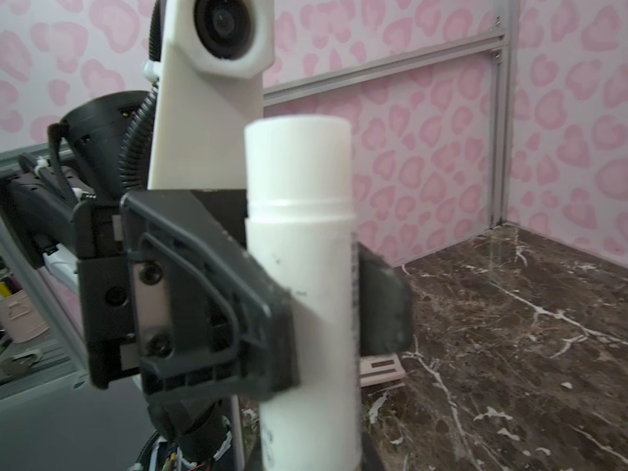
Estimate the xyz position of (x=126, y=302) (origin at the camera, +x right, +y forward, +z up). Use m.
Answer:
(-0.067, 0.111, -0.022)

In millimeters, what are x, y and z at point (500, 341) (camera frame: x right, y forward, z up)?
(285, 483, -154)

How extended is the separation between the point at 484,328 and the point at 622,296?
0.224m

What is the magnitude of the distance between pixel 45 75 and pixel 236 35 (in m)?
0.585

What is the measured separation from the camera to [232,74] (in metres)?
0.116

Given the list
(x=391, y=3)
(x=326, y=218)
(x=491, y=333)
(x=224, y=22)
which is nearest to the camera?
(x=326, y=218)

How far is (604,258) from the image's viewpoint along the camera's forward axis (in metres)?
0.610

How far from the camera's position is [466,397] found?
41.4 centimetres

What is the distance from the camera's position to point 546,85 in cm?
66.2

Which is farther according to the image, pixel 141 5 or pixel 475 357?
pixel 141 5

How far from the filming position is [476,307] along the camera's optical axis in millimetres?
558

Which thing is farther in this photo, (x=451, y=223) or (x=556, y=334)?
(x=451, y=223)

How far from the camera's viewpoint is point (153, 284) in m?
0.102

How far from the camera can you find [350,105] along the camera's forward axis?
0.673 metres

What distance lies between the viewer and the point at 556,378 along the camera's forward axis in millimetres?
414

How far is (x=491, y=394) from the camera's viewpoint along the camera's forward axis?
0.410 m

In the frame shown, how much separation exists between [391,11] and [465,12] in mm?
172

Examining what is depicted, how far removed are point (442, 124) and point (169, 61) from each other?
0.743 m

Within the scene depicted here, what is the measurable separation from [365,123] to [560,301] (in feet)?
1.556

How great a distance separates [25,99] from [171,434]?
1.756ft

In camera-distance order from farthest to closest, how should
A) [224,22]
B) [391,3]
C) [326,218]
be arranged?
[391,3], [224,22], [326,218]

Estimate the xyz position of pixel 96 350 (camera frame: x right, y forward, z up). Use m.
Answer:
(-0.077, 0.109, -0.038)

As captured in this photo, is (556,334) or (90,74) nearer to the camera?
(556,334)
